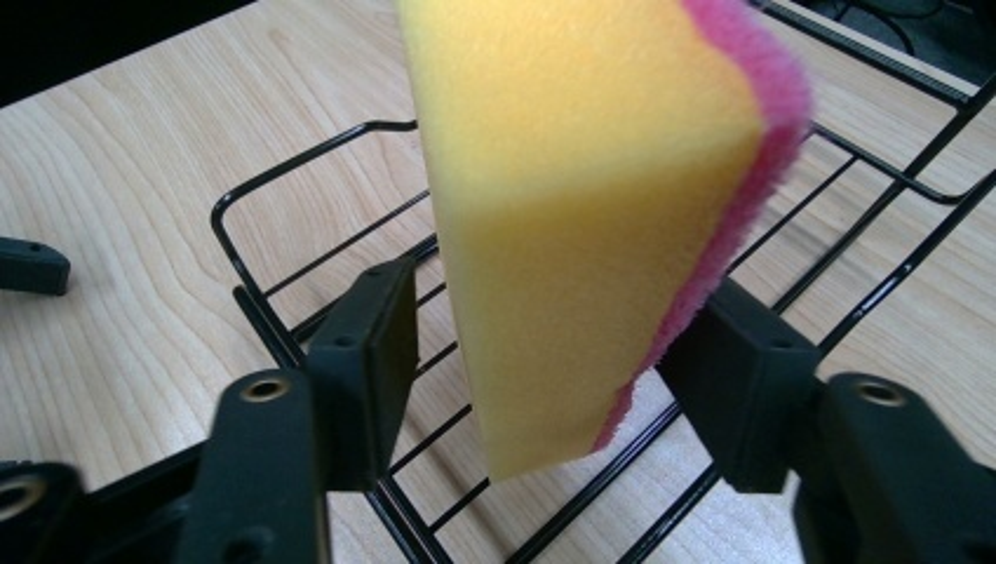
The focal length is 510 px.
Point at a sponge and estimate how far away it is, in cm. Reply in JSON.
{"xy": [614, 111], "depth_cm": 3.6}
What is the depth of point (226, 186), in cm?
23.1
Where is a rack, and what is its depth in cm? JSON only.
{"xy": [285, 299], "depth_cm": 19.7}
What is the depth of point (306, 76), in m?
0.271
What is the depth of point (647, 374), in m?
0.175
